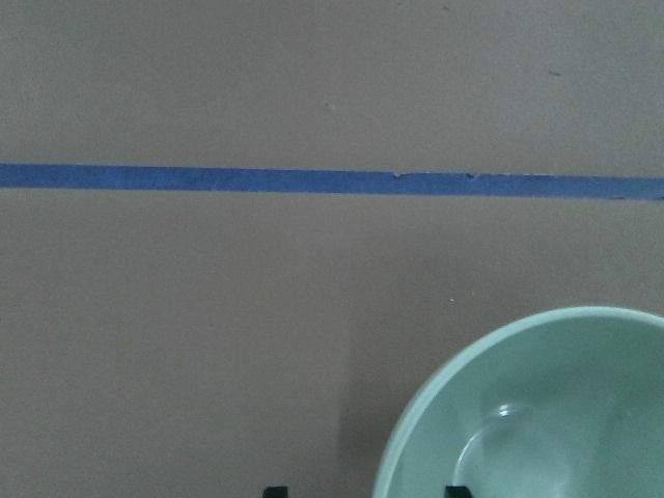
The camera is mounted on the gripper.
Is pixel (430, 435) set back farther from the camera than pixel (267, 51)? no
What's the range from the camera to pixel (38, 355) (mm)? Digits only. 182
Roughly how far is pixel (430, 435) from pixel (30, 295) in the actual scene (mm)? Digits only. 158
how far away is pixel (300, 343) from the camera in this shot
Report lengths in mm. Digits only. 189
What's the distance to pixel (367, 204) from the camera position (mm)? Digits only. 199
